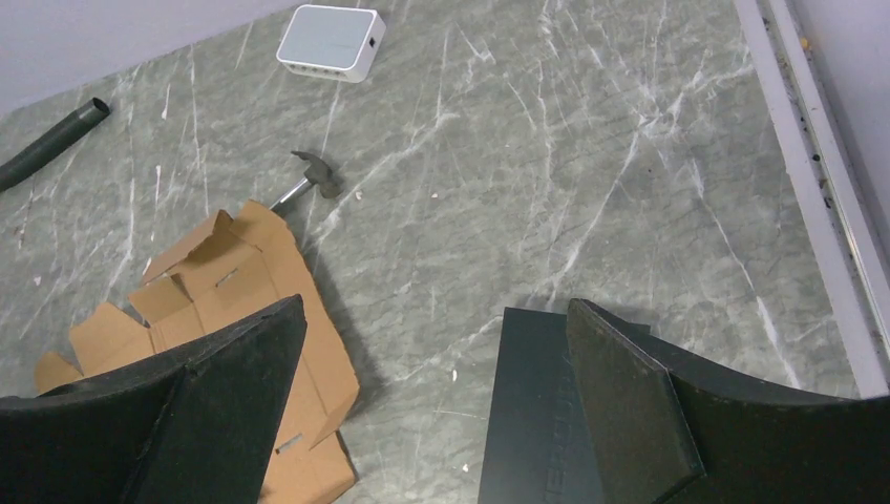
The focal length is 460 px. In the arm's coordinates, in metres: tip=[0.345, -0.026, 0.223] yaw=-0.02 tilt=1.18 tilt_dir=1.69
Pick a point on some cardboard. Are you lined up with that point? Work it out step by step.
Cardboard: at (233, 268)
Going straight down, the gripper lands at: (533, 347)
Error right in the image ~ -0.299 m
Error up in the image ~ 0.086 m
Image right, in the arm's axes = (cos(yaw), sin(yaw)) = (cos(-0.02), sin(-0.02)) = (1.000, -0.020)
Image up, in the arm's axes = (-sin(yaw), cos(yaw)) = (0.020, 1.000)
Move = error right * image right + error up * image up = -0.299 * (1.000, -0.020) + 0.086 * (0.020, 1.000) = (-0.297, 0.092) m
Target = tip + move = (0.345, -0.026) + (-0.297, 0.092) = (0.048, 0.066) m
Distance to move = sqrt((-0.297)**2 + 0.092**2) = 0.311 m
Lined up (within 0.02 m)? 0.311 >= 0.02, so no
